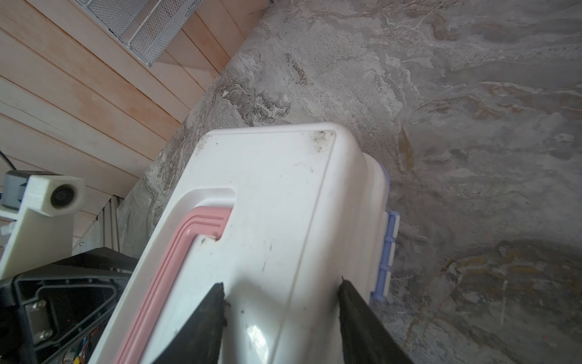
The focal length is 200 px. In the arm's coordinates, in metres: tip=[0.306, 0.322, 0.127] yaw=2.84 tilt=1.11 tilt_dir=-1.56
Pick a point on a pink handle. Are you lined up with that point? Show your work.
Pink handle: pixel (205, 220)
Spot straight below the gripper: (274, 294)
Offset right in the picture ≈ -0.047 m
Offset up in the picture ≈ 0.041 m
Picture right, in the arm's axes = (cos(yaw), sin(yaw)) = (cos(2.84), sin(2.84)) = (-0.955, 0.297)
Picture up, in the arm's axes = (-sin(yaw), cos(yaw)) = (-0.297, -0.955)
Move = offset right · picture right + offset up · picture up = -0.047 · (-0.955, 0.297) + 0.041 · (-0.297, -0.955) = (0.033, -0.053) m
Goal = tip + move = (0.306, 0.322) + (0.033, -0.053) = (0.339, 0.269) m
Distance to move = √(0.033² + (-0.053)²) = 0.062 m
Lined up (within 0.02 m)? 0.062 ≥ 0.02, so no
